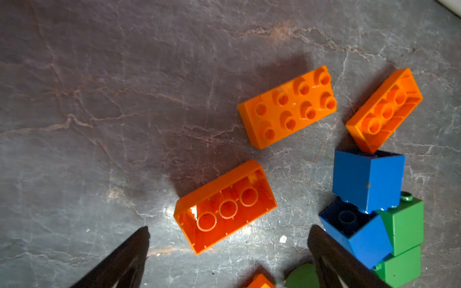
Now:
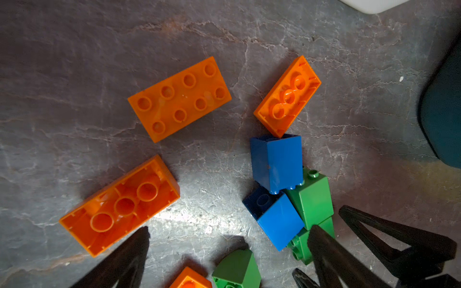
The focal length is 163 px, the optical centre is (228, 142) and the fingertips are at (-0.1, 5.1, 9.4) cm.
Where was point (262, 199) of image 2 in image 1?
[345, 215]
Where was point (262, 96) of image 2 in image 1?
[354, 107]
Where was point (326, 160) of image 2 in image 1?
[406, 181]
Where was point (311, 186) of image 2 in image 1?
[405, 210]
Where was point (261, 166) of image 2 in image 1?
[352, 183]
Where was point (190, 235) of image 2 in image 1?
[266, 242]
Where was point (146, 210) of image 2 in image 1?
[245, 215]
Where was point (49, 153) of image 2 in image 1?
[158, 148]
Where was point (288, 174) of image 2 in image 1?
[384, 194]
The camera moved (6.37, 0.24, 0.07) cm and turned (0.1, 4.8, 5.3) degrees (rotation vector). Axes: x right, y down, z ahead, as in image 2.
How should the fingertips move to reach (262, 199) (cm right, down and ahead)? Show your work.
In image 1: (345, 215)
Lens distortion: small
Corrected for the turn = (345, 215) rotated by (-0.1, -4.8, -5.3) degrees = (331, 201)
Disparity in x = 331 − 262 = 69 px
Pixels from centre = 331 − 228 = 103 px
Depth = (focal length × move right − pixels from centre × move ahead) / disparity = (163 × 6.37 − 103 × 0.07) / 69 = (1038.31 − 7.21) / 69 = 1031.1 / 69 = 14.9 cm
Right of the camera ≈ 3.1 cm
Down from the camera ≈ 4.8 cm
From the fingertips = (right, down, depth) − fingertips = (3.1, 4.8, 14.9) − (-0.1, 5.1, 9.4) = (3.2, -0.3, 5.5) cm
Would closing now pinch that exact spot? no
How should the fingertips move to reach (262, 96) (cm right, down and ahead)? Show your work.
In image 1: (354, 107)
Lens distortion: small
Corrected for the turn = (354, 107) rotated by (-0.1, -4.8, -5.3) degrees = (330, 99)
Disparity in x = 330 − 262 = 68 px
Pixels from centre = 330 − 228 = 102 px
Depth = (focal length × move right − pixels from centre × move ahead) / disparity = (163 × 6.37 − 102 × 0.07) / 68 = (1038.31 − 7.14) / 68 = 1031.17 / 68 = 15.2 cm
Right of the camera ≈ 3.1 cm
Down from the camera ≈ -4.1 cm
From the fingertips = (right, down, depth) − fingertips = (3.1, -4.1, 15.2) − (-0.1, 5.1, 9.4) = (3.2, -9.2, 5.8) cm
Would closing now pinch that exact spot? no
